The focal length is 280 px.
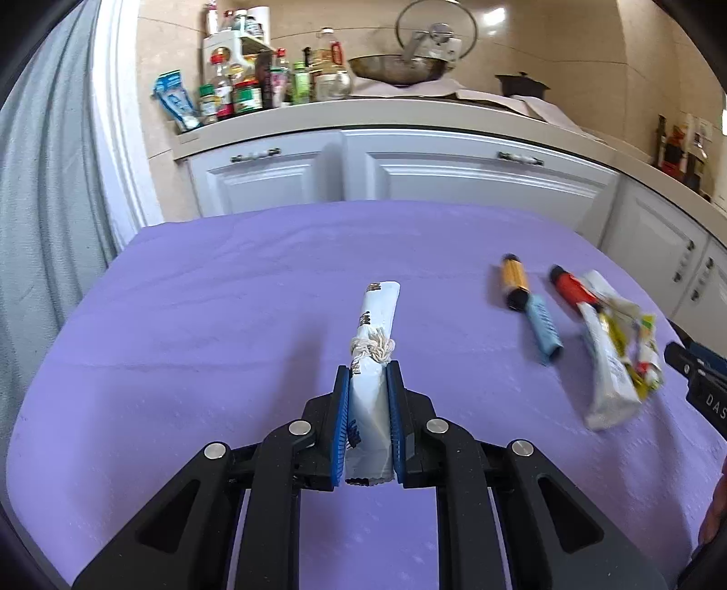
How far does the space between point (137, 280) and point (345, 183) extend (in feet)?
1.445

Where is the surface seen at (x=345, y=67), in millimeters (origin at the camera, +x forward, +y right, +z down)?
(606, -65, -711)

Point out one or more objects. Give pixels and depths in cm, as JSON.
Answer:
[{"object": "rolled white wrapper", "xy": [374, 327], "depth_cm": 13.1}]

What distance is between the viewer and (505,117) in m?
0.464

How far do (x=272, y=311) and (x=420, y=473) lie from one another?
0.623 ft

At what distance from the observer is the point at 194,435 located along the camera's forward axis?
0.136m

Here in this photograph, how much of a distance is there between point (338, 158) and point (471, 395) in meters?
0.553

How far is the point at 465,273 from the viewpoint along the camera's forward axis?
261mm

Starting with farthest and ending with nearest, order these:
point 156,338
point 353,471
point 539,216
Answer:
point 539,216 > point 156,338 > point 353,471

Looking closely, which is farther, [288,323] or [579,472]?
[288,323]

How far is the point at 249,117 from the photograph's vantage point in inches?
18.33

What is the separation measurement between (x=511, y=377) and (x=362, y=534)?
13.6cm

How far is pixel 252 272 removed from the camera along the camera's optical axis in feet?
0.882

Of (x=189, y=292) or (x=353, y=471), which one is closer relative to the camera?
(x=353, y=471)

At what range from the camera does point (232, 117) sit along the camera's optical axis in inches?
20.14

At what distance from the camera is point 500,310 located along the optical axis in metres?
0.220

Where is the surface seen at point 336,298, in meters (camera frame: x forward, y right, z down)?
(0.236, -0.026, -0.005)

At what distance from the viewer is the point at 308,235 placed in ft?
1.069
